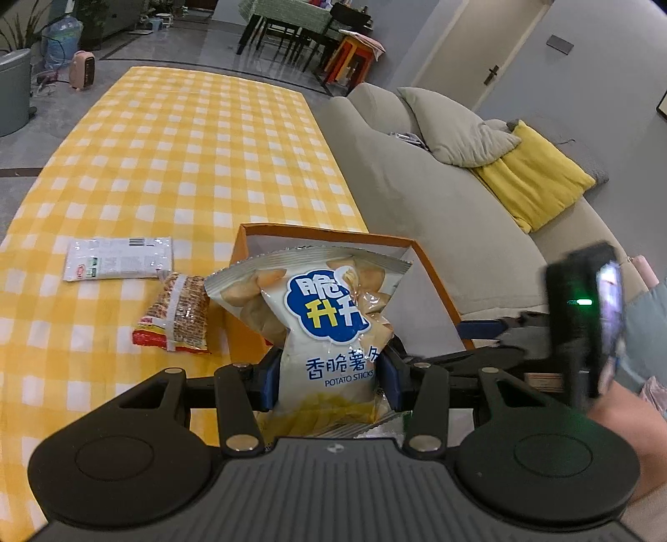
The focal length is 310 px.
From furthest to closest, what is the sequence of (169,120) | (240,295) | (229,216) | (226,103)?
(226,103) > (169,120) > (229,216) > (240,295)

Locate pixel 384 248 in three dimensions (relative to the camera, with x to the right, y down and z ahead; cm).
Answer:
(5.9, -3.5, 36.8)

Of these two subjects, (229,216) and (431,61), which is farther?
(431,61)

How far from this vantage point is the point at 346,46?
226.2cm

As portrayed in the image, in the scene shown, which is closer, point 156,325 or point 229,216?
point 156,325

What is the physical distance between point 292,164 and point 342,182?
113 millimetres

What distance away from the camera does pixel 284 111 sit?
30.03 inches

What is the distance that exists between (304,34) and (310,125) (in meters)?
3.003

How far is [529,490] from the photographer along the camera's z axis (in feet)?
0.130

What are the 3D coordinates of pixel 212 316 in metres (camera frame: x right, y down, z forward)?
(-0.135, 0.043, 0.324)

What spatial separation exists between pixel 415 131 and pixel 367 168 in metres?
0.377

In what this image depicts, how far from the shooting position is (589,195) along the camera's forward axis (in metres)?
0.942

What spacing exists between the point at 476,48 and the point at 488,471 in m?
3.192

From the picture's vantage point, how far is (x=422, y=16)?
6.072 ft

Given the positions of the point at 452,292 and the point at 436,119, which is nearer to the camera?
the point at 452,292

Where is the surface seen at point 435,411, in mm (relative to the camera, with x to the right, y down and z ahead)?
(26, 34, 71)

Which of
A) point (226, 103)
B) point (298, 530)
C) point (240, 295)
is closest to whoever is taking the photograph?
point (298, 530)

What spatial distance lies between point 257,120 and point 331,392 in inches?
28.13

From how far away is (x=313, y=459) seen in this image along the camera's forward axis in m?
0.056

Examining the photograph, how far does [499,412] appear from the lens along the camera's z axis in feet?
0.215

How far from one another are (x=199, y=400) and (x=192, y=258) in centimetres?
30.8

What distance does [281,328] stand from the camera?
0.122 m

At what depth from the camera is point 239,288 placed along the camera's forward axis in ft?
0.391
